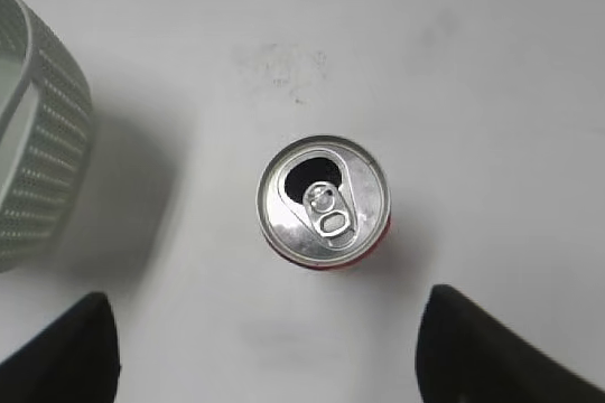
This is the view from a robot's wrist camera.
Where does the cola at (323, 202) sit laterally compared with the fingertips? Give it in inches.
Approximately 0.9 inches right.
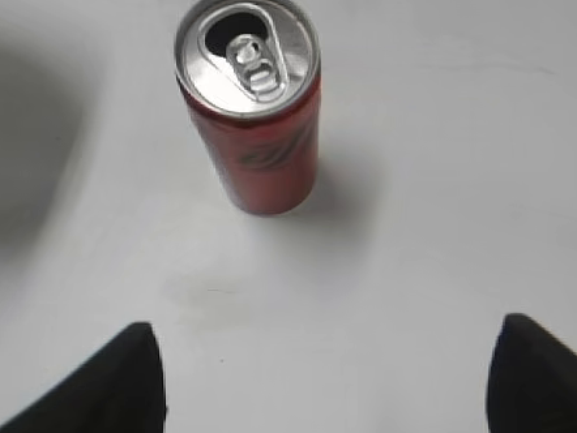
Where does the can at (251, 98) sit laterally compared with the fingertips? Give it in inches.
Approximately 1.0 inches left.
